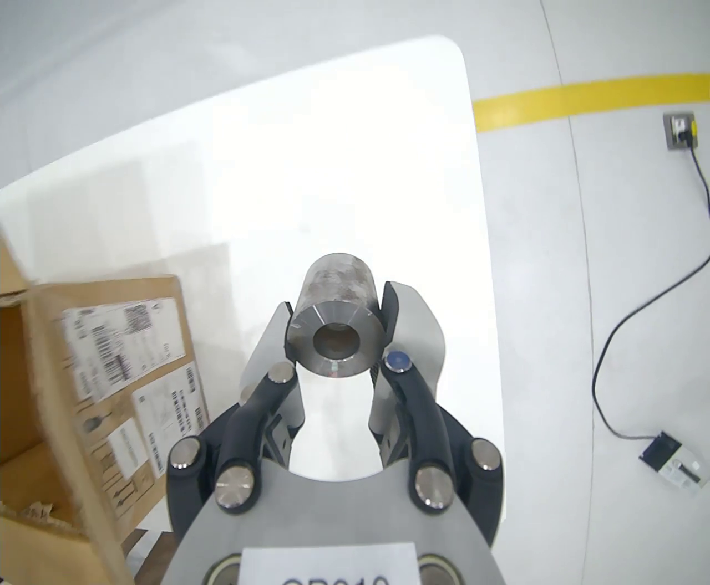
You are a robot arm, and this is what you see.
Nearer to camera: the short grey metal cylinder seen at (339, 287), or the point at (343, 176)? The short grey metal cylinder seen at (339, 287).
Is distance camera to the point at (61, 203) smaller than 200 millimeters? No.
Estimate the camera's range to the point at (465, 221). 283 millimeters.
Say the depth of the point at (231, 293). 330 millimeters.
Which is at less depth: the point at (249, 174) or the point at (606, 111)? The point at (249, 174).
